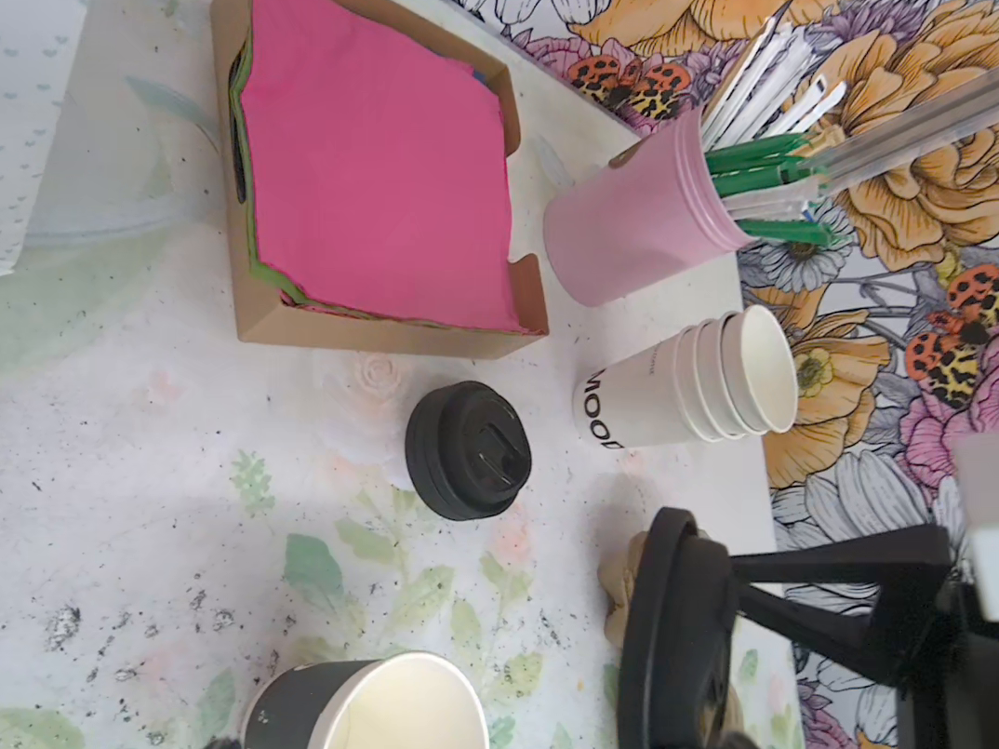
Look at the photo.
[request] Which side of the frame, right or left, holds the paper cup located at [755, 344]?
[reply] right
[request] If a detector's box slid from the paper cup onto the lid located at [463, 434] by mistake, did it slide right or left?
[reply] left
